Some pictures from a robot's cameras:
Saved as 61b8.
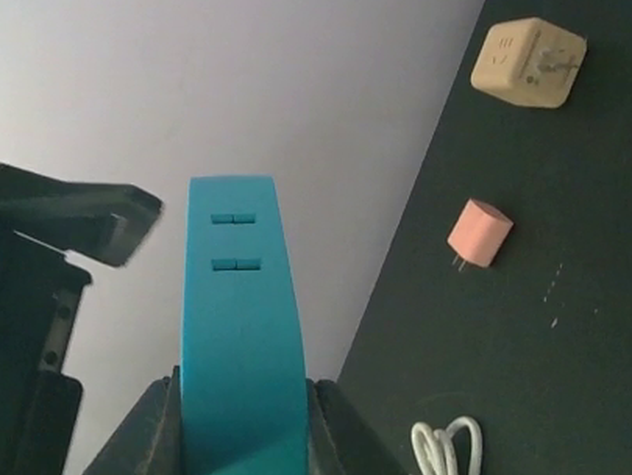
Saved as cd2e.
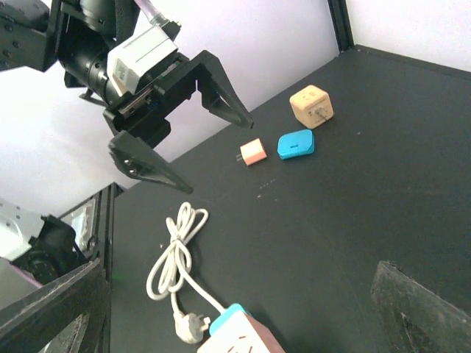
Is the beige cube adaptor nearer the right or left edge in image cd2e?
right
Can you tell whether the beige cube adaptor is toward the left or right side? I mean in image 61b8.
right
